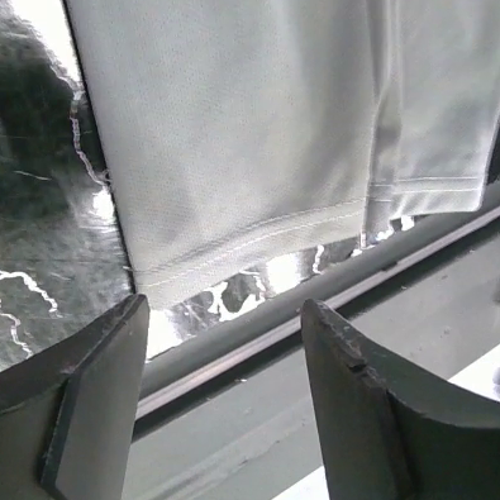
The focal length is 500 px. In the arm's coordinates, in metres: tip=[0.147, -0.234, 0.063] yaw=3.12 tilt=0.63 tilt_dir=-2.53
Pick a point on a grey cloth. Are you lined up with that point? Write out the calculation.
Grey cloth: at (295, 90)
Going straight down, the gripper lands at: (156, 237)
Offset right in the image: about 0.062 m
Offset up in the image: about 0.049 m
Image right, in the arm's axes = (cos(yaw), sin(yaw)) = (cos(3.12), sin(3.12)) = (-1.000, 0.022)
Image up, in the arm's axes = (-sin(yaw), cos(yaw)) = (-0.022, -1.000)
Move = offset right * image right + offset up * image up = 0.062 * (-1.000, 0.022) + 0.049 * (-0.022, -1.000) = (-0.063, -0.048) m
Target = tip + move = (0.147, -0.234) + (-0.063, -0.048) = (0.084, -0.282) m
Distance to move = sqrt((-0.063)^2 + (-0.048)^2) = 0.079 m
Lined up (within 0.02 m)? 0.079 >= 0.02, so no
